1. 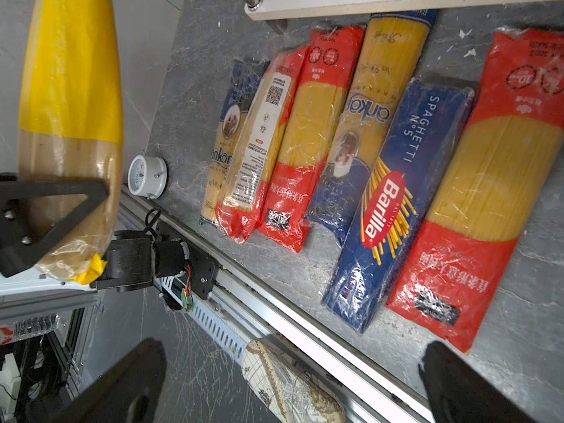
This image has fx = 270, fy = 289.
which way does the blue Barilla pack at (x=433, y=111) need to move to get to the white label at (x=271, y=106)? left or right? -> left
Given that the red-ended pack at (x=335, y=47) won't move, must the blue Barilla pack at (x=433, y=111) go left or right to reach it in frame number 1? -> left
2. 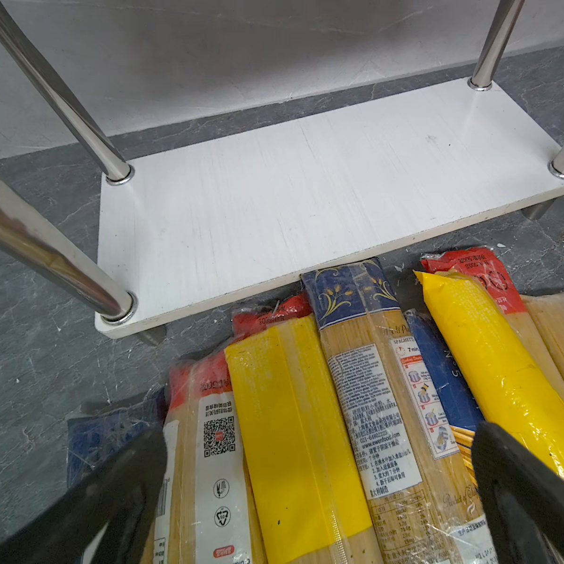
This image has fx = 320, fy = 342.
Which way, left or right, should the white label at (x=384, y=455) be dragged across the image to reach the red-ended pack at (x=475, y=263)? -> right
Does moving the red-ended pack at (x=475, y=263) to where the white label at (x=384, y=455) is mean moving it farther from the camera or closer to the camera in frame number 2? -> closer
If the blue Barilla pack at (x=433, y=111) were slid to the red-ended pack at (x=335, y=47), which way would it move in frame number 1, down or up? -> up
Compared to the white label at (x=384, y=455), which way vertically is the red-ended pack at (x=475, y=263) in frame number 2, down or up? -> up
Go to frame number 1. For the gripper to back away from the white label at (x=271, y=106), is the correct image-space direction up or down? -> down
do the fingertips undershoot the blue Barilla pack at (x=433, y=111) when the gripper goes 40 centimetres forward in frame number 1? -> nope
